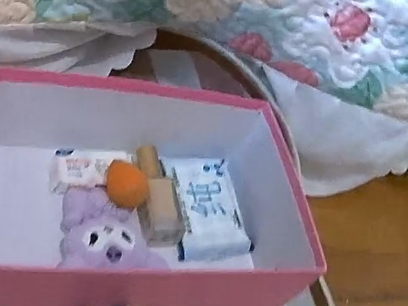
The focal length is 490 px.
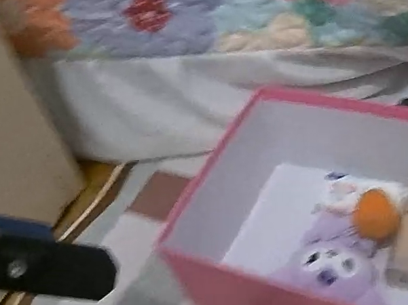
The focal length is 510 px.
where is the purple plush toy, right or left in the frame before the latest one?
left
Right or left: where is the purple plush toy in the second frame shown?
right
